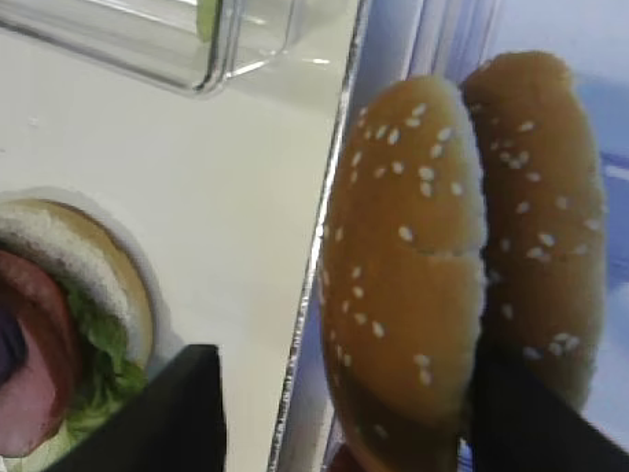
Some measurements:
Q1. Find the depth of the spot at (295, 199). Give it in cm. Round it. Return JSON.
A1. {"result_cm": 22}

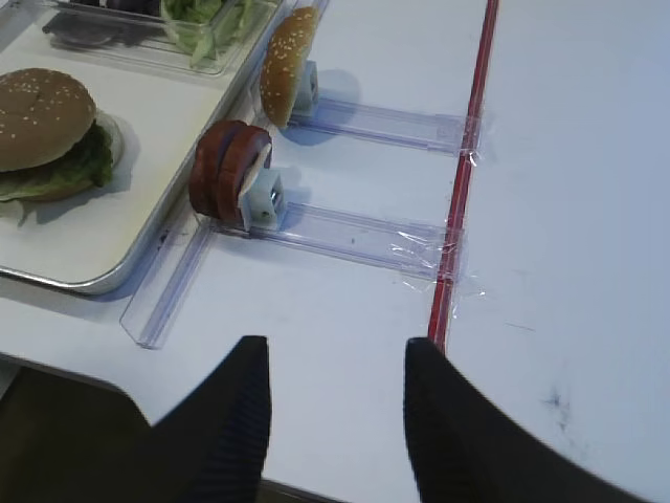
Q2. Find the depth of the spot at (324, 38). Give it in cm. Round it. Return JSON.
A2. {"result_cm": 48}

